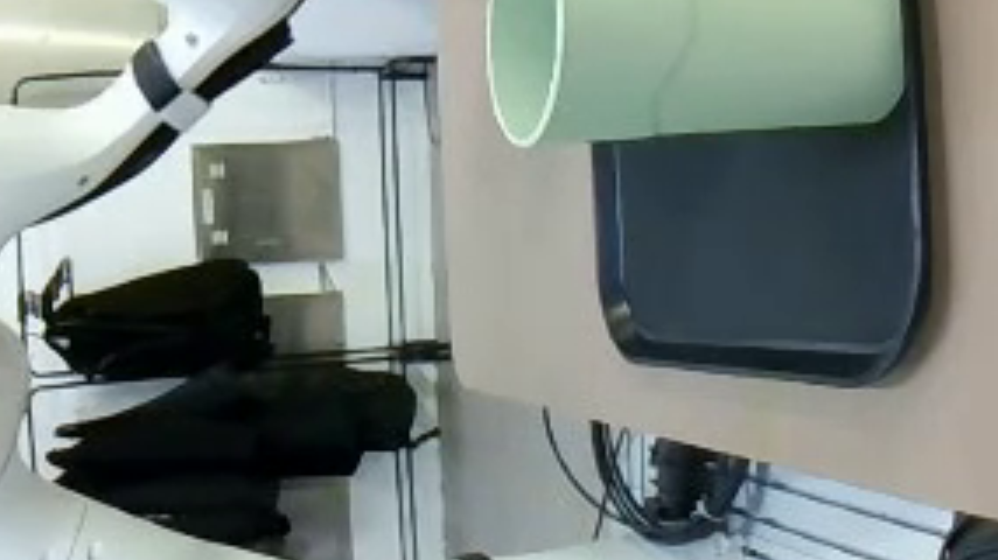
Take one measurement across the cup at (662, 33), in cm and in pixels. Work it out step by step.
Real size ≈ 17.0 cm
Edges: (488, 33), (901, 33)
Apparent size = 901 − 488 = 413 px
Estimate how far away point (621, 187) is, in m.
0.78
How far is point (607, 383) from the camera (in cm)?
84.0
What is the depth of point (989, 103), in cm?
45.7
